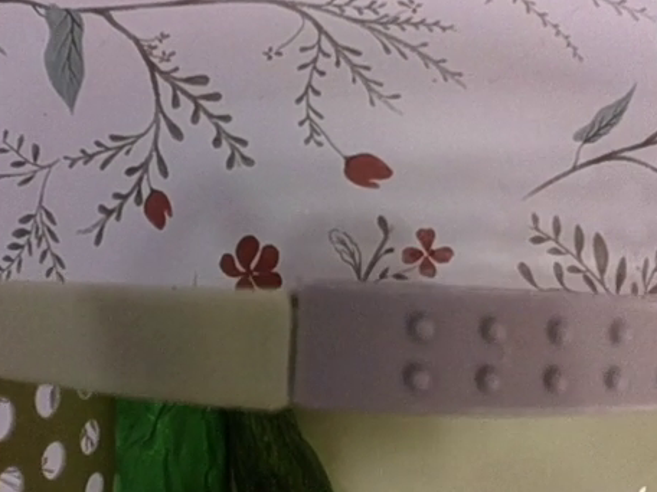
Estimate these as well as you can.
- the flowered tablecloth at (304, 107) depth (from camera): 5 inches
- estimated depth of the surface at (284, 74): 5 inches
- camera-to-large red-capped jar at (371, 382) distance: large red-capped jar not found
